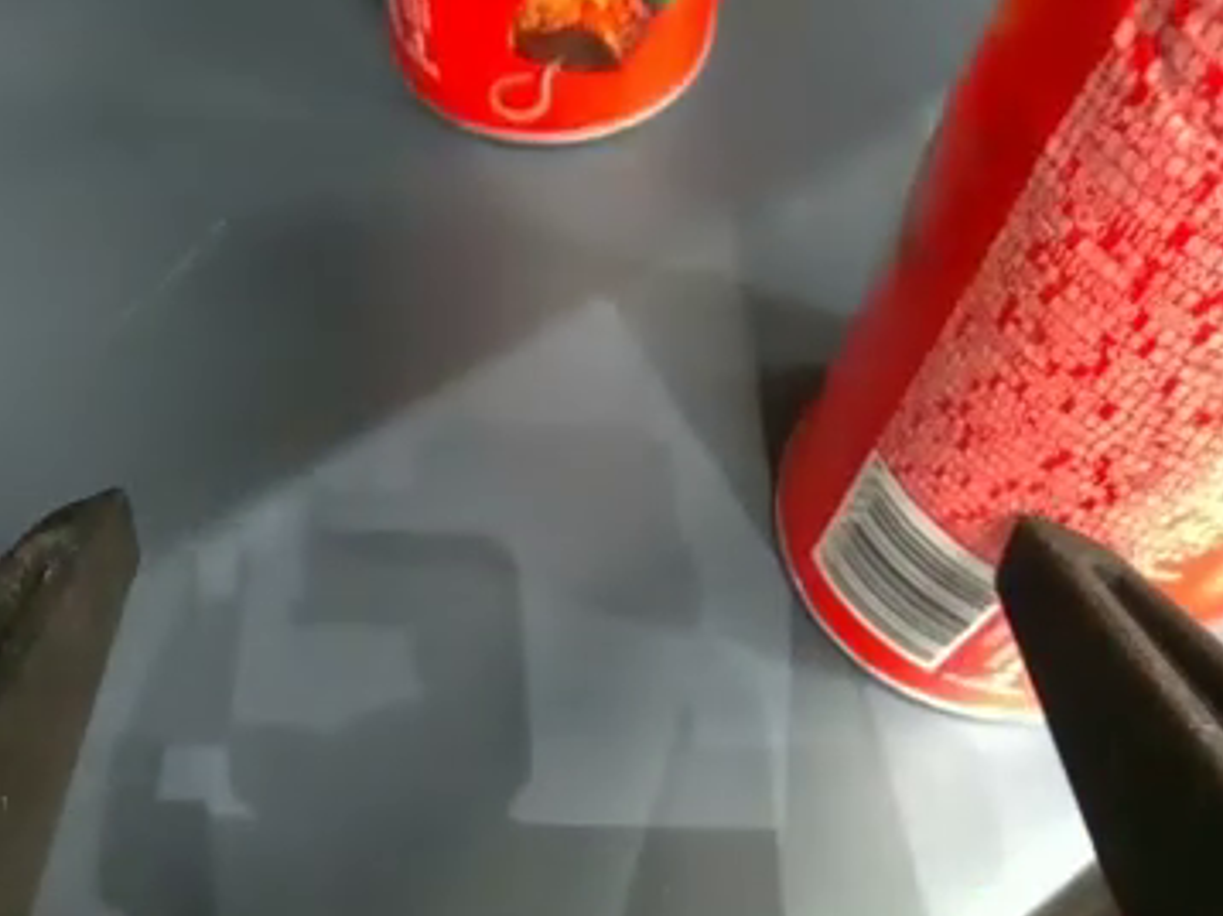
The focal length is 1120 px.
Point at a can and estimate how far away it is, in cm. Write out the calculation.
Pixel: (551, 59)
Endpoints: (397, 59), (702, 59)
Size in pixels = 702 − 397 = 305 px
Real size ≈ 5.9 cm
Distance = focal length × real size ÷ size in pixels = 1120 × 5.9 ÷ 305 = 21.7 cm
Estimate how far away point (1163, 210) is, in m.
0.10
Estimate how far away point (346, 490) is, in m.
0.18
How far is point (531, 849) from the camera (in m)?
0.16
